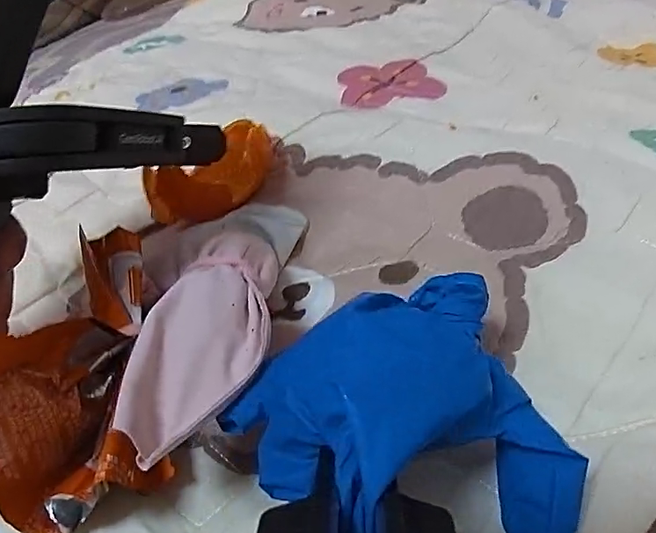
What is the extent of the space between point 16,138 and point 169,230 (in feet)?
0.460

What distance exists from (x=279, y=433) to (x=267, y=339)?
34 millimetres

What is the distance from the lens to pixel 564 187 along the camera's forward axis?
23.6 cm

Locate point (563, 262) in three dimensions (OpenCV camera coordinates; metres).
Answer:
(0.093, -0.003, 0.201)

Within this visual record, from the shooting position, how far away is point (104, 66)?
0.591 m

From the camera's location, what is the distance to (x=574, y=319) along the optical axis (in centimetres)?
17.9

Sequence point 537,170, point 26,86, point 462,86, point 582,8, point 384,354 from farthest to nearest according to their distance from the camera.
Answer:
point 26,86 > point 582,8 > point 462,86 > point 537,170 > point 384,354

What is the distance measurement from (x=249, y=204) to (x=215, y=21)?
0.479 m

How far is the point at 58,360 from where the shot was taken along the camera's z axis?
0.155 m

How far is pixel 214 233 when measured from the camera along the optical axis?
0.253m

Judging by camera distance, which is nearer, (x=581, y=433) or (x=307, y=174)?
(x=581, y=433)

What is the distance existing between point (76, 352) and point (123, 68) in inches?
19.57

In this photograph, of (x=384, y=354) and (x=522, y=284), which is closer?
(x=384, y=354)

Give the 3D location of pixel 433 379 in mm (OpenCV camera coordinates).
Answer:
(23, 25, 116)

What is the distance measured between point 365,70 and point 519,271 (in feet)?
0.856

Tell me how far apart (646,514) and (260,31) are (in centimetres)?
56.3

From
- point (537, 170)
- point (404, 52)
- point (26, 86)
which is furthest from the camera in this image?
point (26, 86)

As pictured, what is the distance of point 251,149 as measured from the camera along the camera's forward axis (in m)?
0.272

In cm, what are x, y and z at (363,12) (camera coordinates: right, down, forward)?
(3.5, -27.6, 53.9)

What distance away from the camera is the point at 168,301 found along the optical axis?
0.160 metres

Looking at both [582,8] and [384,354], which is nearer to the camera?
[384,354]

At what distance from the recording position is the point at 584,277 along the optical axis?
19.4cm

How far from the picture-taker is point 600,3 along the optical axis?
48.6 centimetres
